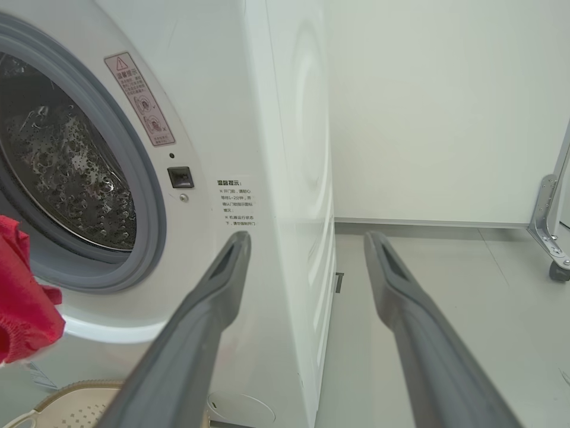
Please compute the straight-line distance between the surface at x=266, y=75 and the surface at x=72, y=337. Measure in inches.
19.0 in.
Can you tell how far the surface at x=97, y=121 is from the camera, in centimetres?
27.5 cm.
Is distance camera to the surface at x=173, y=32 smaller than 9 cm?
Nope.
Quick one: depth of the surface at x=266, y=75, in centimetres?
24.3 cm.
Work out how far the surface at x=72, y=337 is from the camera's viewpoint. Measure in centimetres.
44.1 cm.
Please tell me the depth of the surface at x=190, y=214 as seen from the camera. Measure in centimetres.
30.7 cm.
